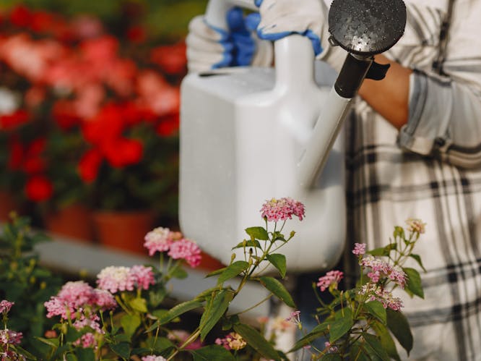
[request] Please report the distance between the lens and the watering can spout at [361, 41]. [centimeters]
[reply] 128.5 cm
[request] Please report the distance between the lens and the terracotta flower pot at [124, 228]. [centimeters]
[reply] 295.1 cm
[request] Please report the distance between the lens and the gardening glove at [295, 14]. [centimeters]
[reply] 149.3 cm
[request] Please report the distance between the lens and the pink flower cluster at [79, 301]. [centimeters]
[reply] 143.6 cm
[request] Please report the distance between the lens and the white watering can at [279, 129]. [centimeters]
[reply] 148.3 cm
